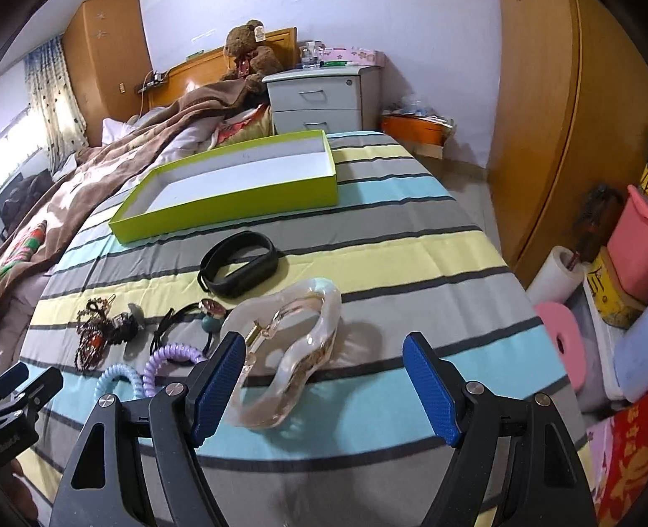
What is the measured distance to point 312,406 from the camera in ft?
0.40

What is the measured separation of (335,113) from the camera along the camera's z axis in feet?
2.83

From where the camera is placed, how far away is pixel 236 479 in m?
0.09

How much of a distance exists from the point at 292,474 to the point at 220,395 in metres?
0.07

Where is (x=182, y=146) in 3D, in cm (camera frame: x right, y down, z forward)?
(-43.6, -36.4, 64.8)

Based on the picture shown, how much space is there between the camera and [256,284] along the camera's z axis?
18.3 cm

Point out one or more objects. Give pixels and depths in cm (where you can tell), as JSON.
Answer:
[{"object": "grey nightstand", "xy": [324, 98], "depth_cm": 82.3}, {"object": "empty lime-green box", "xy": [232, 198], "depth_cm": 22.3}, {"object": "black band", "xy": [238, 269]}]

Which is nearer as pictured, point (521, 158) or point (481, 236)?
point (481, 236)

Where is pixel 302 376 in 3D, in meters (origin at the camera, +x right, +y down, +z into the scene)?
(-0.011, 0.058, 0.123)

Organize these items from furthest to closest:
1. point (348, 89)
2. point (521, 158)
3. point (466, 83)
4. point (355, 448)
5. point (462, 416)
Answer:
point (466, 83), point (348, 89), point (521, 158), point (355, 448), point (462, 416)

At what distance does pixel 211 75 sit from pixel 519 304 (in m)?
1.88

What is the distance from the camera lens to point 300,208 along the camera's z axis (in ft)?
0.79

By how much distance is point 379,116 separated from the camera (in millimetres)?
1092

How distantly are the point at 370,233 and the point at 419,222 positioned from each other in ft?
0.16

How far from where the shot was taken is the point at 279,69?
0.97m

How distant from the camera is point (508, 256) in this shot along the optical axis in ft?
2.27

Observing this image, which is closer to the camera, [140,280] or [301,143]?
[140,280]

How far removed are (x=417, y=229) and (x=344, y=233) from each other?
63 millimetres
